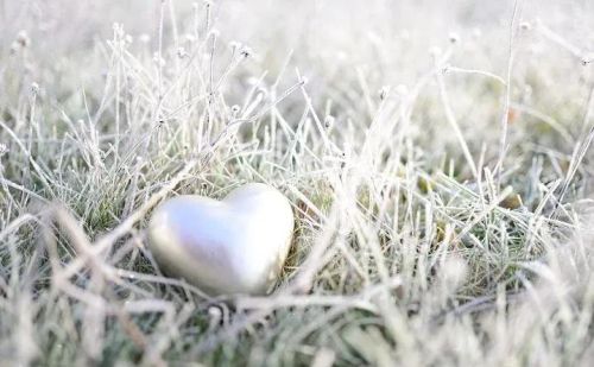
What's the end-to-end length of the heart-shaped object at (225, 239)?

~7.3 centimetres

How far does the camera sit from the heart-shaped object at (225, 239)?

~56.4 centimetres

